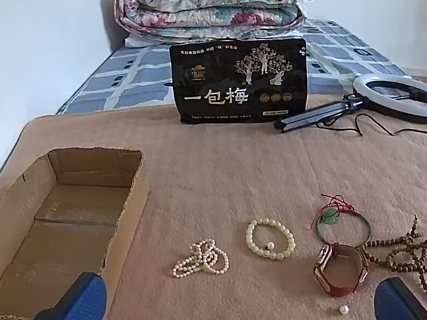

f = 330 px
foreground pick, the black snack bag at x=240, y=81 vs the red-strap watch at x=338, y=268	The red-strap watch.
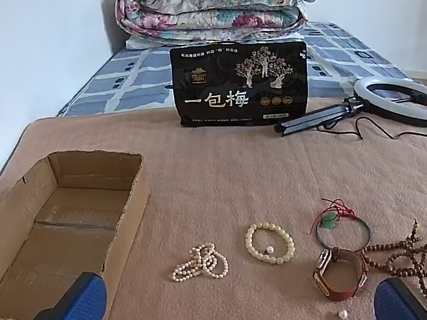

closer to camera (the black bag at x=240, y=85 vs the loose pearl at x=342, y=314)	The loose pearl.
